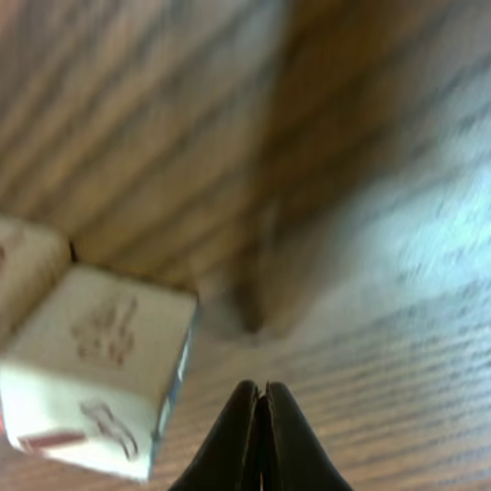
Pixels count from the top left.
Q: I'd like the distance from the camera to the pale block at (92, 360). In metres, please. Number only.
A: 0.082
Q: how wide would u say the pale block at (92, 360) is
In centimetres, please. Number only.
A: 3.1
